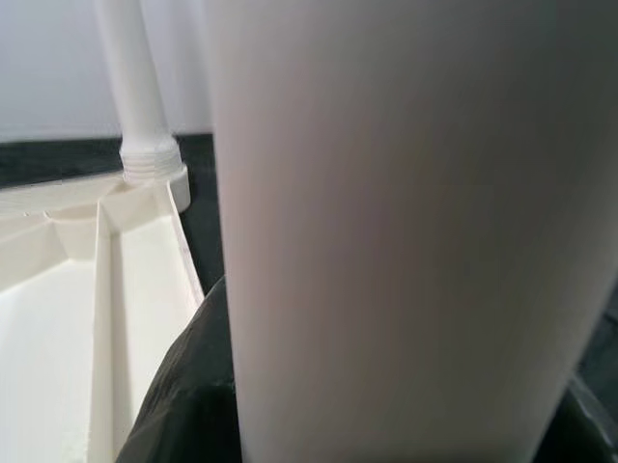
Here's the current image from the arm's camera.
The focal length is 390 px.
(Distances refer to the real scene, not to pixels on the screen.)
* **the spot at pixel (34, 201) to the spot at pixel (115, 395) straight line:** 234 millimeters
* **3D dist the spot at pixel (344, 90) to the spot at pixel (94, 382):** 173 millimeters
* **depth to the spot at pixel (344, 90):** 47 millimeters
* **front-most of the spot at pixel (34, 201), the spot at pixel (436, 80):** the spot at pixel (436, 80)
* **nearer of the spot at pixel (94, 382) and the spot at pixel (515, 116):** the spot at pixel (515, 116)
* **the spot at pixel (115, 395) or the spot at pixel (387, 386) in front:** the spot at pixel (387, 386)
